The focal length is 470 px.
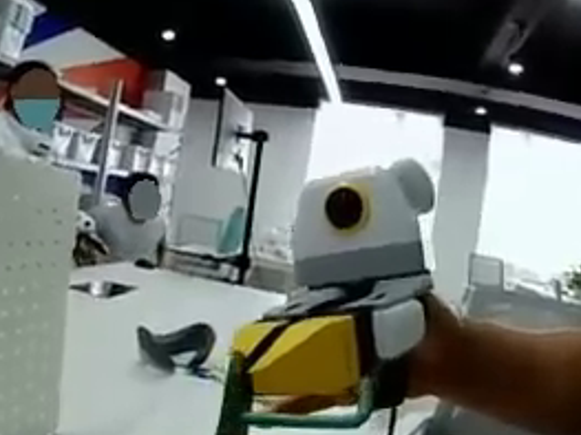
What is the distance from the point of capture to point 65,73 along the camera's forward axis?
3698mm

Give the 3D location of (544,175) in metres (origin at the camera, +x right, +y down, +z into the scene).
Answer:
(3.296, -0.536, 5.367)

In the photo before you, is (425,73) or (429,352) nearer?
(429,352)

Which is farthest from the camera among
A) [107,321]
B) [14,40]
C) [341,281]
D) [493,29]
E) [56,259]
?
[493,29]

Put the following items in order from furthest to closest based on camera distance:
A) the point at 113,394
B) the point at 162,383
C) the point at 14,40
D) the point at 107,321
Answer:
1. the point at 14,40
2. the point at 107,321
3. the point at 162,383
4. the point at 113,394

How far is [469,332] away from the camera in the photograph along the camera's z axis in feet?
0.935

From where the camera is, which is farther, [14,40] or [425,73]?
[425,73]

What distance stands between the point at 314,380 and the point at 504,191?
19.658ft

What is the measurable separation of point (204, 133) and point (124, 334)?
17.162 ft

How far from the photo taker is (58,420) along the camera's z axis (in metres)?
0.580

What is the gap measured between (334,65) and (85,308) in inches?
168.49

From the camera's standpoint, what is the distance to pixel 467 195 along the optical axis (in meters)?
5.600

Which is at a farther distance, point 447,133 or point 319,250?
point 447,133

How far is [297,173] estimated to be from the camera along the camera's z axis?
6.041 m

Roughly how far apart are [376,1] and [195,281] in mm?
2909

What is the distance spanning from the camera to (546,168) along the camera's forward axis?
5.372 meters

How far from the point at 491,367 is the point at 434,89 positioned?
559.1 centimetres

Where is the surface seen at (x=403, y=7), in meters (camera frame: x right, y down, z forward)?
(1.016, -1.770, 3.642)

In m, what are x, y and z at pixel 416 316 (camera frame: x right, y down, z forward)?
(0.057, 0.043, 0.200)

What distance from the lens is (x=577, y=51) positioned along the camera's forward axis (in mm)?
3575

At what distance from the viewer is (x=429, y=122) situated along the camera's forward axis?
5.759 meters

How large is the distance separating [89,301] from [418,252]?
126.7cm

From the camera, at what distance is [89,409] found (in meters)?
0.647
